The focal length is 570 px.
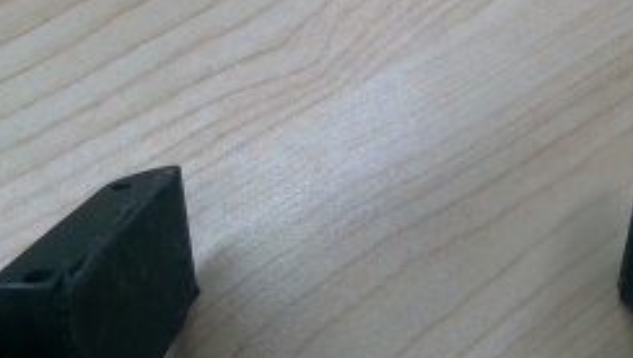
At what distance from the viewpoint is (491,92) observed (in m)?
0.119

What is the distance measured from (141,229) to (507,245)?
0.211 feet

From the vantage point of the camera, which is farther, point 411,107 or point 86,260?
point 411,107

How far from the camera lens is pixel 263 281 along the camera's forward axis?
0.340 ft

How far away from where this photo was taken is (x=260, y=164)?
0.115 metres

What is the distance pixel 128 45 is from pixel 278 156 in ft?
0.145

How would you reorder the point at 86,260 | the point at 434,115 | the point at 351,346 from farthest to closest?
the point at 434,115
the point at 351,346
the point at 86,260

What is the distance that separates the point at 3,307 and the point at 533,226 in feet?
0.281

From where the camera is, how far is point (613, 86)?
0.117 meters

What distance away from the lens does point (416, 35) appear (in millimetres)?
127

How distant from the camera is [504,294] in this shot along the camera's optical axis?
0.099m

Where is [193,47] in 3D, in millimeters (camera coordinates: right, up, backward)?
(-26, 28, -129)

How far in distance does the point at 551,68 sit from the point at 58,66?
0.350 ft

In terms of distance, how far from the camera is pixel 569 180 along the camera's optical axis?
4.24 inches

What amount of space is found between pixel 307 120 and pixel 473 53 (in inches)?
1.57

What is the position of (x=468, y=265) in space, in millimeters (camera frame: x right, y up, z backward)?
(28, -16, -102)

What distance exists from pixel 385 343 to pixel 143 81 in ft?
0.246

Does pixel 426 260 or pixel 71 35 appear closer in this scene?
pixel 426 260

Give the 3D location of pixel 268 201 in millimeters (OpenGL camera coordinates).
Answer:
(-9, -4, -111)

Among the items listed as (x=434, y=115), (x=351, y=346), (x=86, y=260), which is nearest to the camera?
(x=86, y=260)

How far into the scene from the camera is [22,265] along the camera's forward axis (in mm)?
69

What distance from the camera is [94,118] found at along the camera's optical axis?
0.402ft

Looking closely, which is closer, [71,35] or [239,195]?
[239,195]
